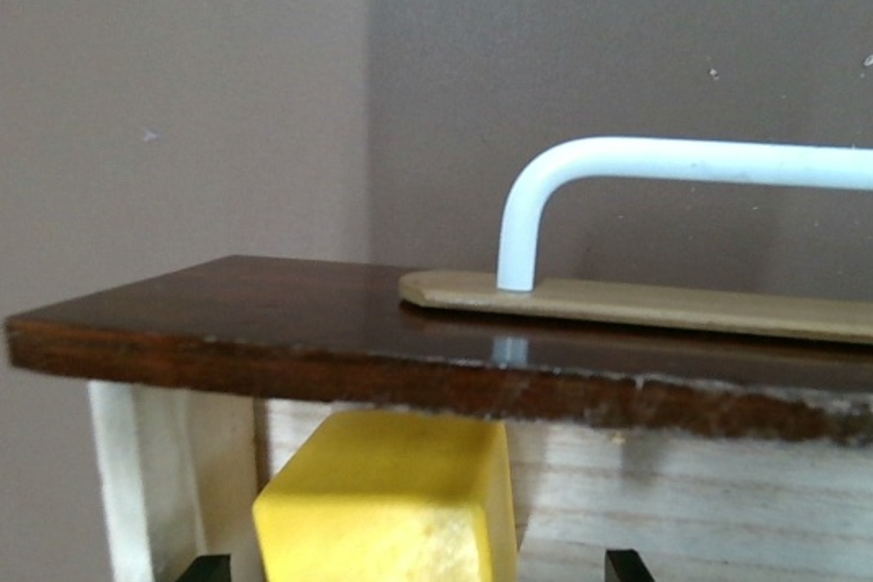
Query: Listing them left to right as the camera sees them, which should I name first, the white U-shaped handle at pixel (720, 175) or the yellow block at pixel (391, 551)?
Result: The yellow block
Query: Turn this picture upside down. Is the white U-shaped handle at pixel (720, 175) then on the right or left of the yellow block at pixel (391, 551)?
Result: Left
